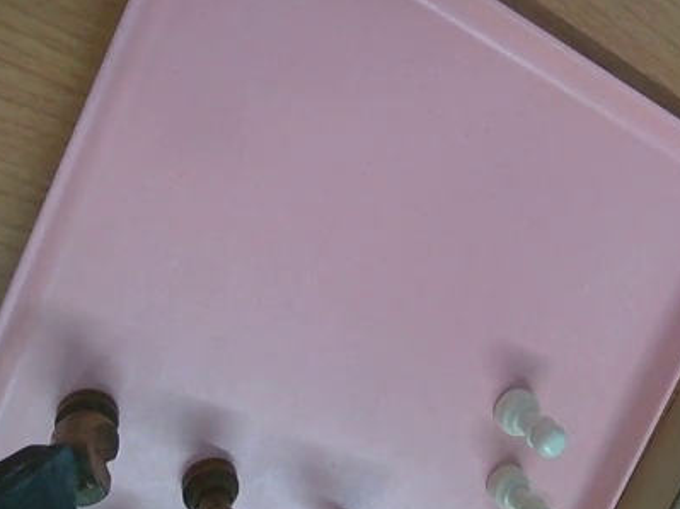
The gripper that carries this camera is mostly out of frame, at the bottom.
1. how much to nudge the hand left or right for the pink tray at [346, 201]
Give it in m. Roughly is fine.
0.01 m to the left
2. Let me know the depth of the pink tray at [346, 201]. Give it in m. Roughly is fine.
~0.20 m
